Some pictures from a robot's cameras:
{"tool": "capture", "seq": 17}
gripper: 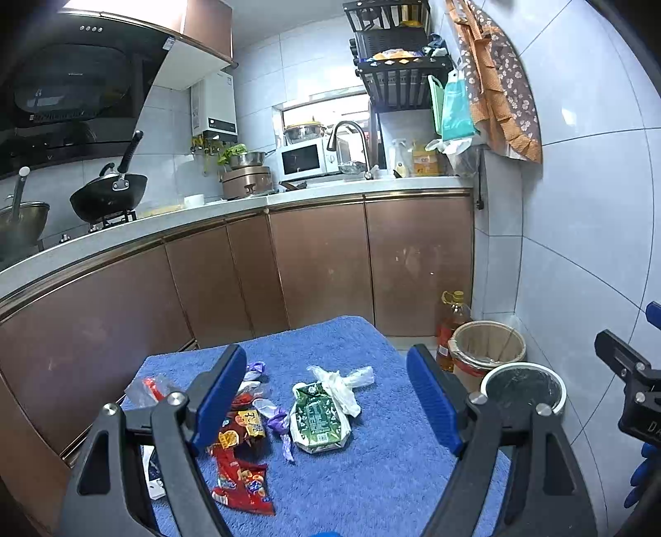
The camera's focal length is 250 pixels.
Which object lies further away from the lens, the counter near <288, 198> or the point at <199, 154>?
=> The point at <199, 154>.
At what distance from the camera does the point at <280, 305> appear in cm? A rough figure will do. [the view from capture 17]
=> 124 cm.
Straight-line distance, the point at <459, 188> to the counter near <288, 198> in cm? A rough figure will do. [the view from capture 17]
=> 72 cm.
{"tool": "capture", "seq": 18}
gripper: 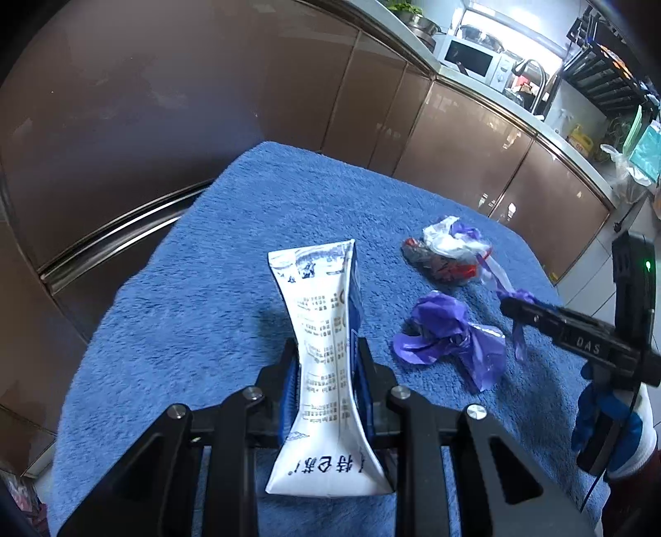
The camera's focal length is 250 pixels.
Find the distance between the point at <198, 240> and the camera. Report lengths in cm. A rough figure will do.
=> 20 cm.
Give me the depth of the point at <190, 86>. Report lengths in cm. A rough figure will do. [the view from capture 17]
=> 111 cm.
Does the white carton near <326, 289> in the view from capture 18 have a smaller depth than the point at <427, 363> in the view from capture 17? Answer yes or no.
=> No.
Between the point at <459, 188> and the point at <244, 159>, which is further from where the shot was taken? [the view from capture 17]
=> The point at <244, 159>.
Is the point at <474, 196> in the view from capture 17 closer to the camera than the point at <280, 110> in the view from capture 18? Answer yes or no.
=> No.
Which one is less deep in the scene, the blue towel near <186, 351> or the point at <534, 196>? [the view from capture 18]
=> The blue towel near <186, 351>.
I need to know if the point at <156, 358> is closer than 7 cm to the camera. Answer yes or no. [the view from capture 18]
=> No.
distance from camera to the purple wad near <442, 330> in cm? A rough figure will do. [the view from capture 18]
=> 16 cm.
